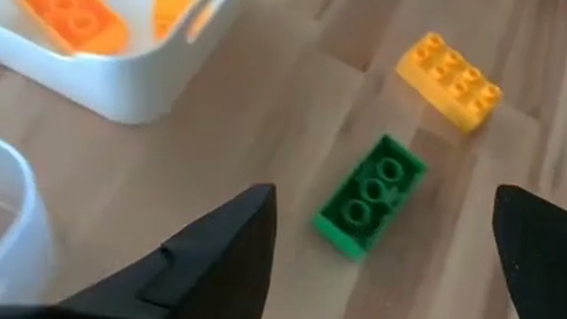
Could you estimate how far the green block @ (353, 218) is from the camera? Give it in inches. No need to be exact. 11 in
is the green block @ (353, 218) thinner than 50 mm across yes
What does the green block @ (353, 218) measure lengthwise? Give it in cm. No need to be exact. 7 cm
